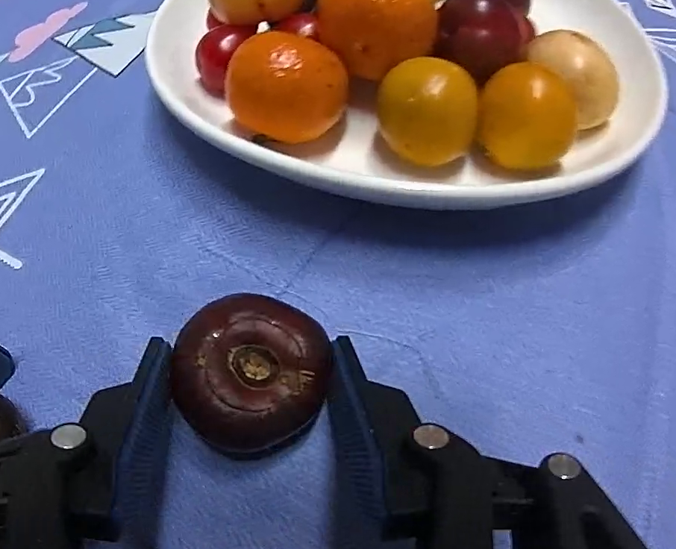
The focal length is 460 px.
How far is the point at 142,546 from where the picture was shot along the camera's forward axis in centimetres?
10.6

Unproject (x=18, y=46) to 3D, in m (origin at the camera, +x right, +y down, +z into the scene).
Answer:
(-0.246, -0.181, 0.264)

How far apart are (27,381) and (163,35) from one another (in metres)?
0.167

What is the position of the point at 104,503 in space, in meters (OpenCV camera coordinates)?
(-0.037, 0.039, 0.062)

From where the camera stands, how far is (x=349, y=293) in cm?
14.9

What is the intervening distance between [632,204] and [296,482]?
16.7 cm

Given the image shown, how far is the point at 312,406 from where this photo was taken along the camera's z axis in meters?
0.112

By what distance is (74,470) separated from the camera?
6.6cm

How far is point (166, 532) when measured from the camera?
0.109 m

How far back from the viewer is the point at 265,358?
110 mm

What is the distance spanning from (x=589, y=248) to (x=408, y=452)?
0.118 m

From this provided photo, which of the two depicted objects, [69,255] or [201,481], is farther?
[69,255]

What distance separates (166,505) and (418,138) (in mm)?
139

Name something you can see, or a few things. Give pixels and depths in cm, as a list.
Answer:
- blue patterned tablecloth (551, 343): 13.7 cm
- white oval ceramic dish (403, 185): 12.6 cm

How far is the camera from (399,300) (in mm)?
147

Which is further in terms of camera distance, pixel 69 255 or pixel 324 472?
pixel 69 255

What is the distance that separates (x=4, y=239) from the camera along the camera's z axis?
0.164 meters

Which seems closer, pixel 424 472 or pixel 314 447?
pixel 424 472
